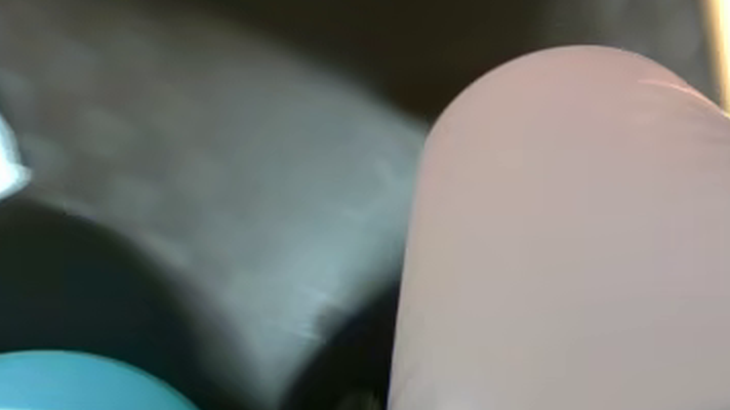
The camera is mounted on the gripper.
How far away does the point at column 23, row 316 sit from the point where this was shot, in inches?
Around 7.1 inches
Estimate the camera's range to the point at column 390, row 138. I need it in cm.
Around 17.5 centimetres
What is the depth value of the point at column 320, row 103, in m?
Around 0.171 metres
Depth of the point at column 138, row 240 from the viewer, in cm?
Around 17.8 centimetres
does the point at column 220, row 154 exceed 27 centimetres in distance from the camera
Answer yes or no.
No
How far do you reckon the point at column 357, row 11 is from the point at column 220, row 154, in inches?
Around 2.0 inches
